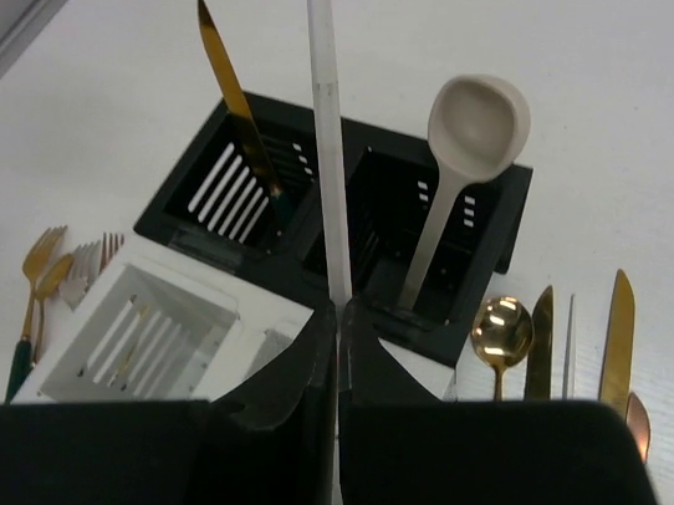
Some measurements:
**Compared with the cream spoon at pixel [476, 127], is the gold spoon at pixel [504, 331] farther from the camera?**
Yep.

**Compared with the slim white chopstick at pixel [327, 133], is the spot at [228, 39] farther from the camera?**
Yep.

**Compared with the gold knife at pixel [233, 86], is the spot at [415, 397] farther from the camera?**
Nope.

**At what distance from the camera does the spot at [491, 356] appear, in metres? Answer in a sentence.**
From the lens, the spot at [491, 356] is about 0.319 m away.

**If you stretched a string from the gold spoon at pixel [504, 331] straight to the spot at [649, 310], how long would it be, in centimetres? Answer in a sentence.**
As the crow flies, the gold spoon at pixel [504, 331] to the spot at [649, 310] is 9.9 cm.

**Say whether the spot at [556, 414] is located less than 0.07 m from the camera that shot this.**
Yep.

